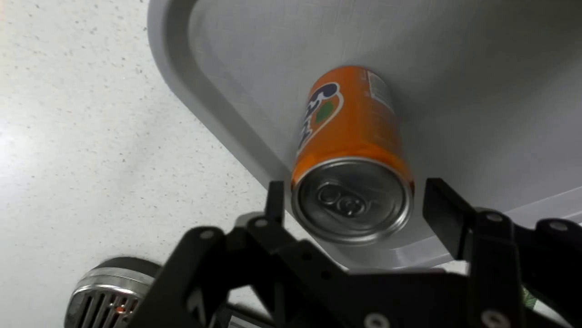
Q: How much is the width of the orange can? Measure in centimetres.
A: The estimated width of the orange can is 4.7 cm.
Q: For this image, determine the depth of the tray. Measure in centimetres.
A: The camera is separated from the tray by 20.6 cm.
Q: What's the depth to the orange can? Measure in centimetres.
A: The estimated depth of the orange can from the camera is 14.3 cm.
